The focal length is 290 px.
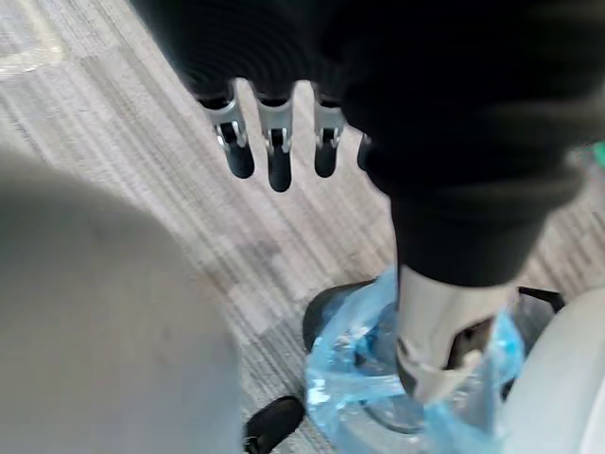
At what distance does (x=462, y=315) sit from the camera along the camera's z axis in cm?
6.6

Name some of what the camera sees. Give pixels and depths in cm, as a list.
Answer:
- blue bag [350,383]: 31.1 cm

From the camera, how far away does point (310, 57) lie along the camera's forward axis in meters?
0.062

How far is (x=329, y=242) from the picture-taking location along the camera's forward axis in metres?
0.656

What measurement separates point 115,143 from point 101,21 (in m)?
0.269

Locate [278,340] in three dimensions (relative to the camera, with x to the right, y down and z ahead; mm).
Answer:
(-67, 209, 575)

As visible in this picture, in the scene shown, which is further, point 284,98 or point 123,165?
point 123,165

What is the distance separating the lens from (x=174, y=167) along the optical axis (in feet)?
1.865

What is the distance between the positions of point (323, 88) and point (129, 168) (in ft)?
1.939

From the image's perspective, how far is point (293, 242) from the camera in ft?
2.049

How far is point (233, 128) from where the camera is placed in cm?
15.3

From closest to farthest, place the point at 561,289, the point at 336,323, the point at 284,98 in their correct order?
the point at 284,98, the point at 336,323, the point at 561,289

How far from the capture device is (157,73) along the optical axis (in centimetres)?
59.4

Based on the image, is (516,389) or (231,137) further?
(516,389)

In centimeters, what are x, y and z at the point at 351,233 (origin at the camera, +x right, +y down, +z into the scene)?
(9.4, -0.6, 68.1)

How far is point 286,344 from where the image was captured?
0.580 metres

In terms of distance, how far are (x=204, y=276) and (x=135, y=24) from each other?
0.552 meters

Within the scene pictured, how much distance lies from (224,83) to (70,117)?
62.8cm
